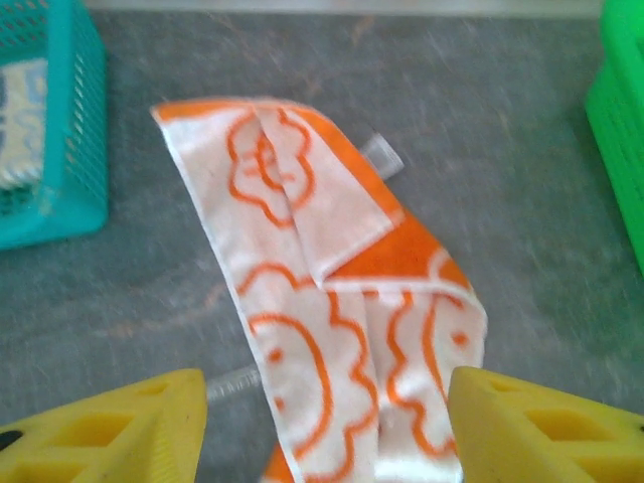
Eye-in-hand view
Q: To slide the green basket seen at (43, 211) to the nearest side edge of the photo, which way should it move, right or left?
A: left
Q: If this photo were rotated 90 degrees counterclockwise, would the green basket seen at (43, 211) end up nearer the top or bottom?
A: bottom
